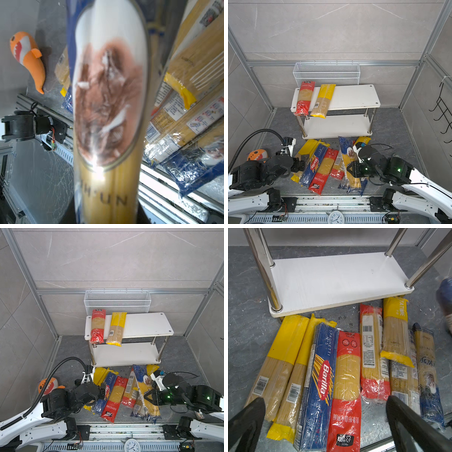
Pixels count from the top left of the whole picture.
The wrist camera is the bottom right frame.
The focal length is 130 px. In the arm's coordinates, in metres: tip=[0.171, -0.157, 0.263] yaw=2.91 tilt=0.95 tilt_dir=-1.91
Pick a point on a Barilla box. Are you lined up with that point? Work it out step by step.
Barilla box: at (320, 375)
Going straight down, the gripper lands at: (311, 404)
Error right in the image ≈ 0.018 m
Error up in the image ≈ 0.055 m
Image right, in the arm's axes = (cos(yaw), sin(yaw)) = (cos(2.91), sin(2.91)) = (-0.973, 0.230)
Image up, in the arm's axes = (-sin(yaw), cos(yaw)) = (-0.230, -0.973)
Move = error right * image right + error up * image up = 0.018 * (-0.973, 0.230) + 0.055 * (-0.230, -0.973) = (-0.030, -0.049) m
Goal = tip + move = (0.171, -0.157) + (-0.030, -0.049) = (0.141, -0.206) m
Distance to move = sqrt((-0.030)^2 + (-0.049)^2) = 0.057 m
Lined up (within 0.02 m)? 0.057 >= 0.02, so no
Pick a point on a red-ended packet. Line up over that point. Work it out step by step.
Red-ended packet: at (347, 383)
Going straight down, the gripper lands at: (311, 404)
Error right in the image ≈ 0.091 m
Error up in the image ≈ 0.044 m
Image right, in the arm's axes = (cos(yaw), sin(yaw)) = (cos(2.91), sin(2.91)) = (-0.973, 0.230)
Image up, in the arm's axes = (-sin(yaw), cos(yaw)) = (-0.230, -0.973)
Move = error right * image right + error up * image up = 0.091 * (-0.973, 0.230) + 0.044 * (-0.230, -0.973) = (-0.099, -0.022) m
Goal = tip + move = (0.171, -0.157) + (-0.099, -0.022) = (0.072, -0.179) m
Distance to move = sqrt((-0.099)^2 + (-0.022)^2) = 0.101 m
Lined up to begin with (within 0.02 m)? 0.101 >= 0.02, so no
